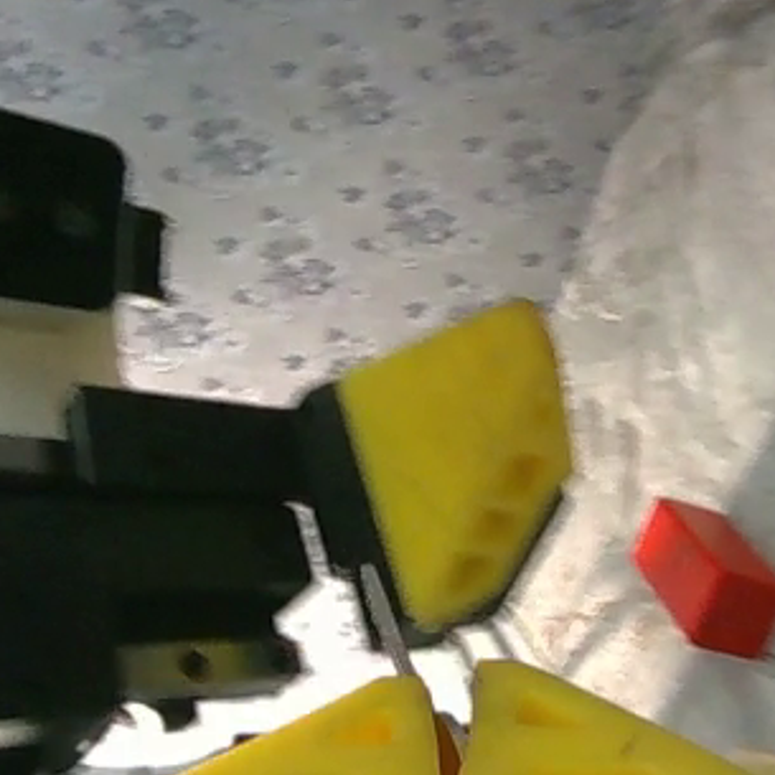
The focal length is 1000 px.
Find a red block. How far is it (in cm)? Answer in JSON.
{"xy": [727, 600], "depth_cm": 33.2}
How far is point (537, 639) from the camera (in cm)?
51.6
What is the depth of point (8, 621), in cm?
16.2
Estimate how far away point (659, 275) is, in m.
0.513
